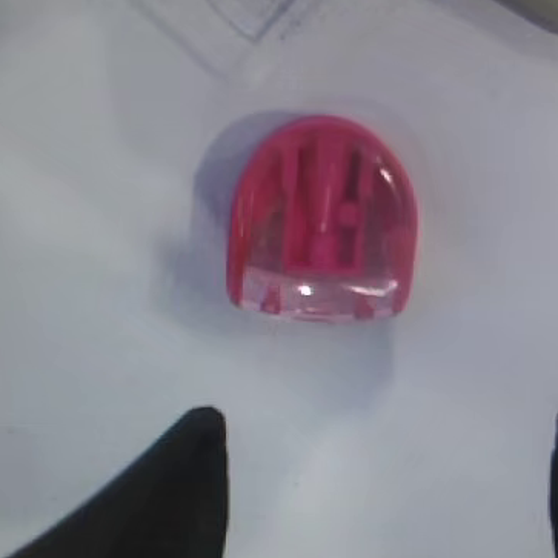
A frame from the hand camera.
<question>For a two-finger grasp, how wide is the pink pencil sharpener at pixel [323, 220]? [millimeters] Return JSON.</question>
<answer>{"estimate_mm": 35}</answer>
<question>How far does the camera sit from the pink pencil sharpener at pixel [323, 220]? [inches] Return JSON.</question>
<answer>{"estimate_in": 5.6}</answer>
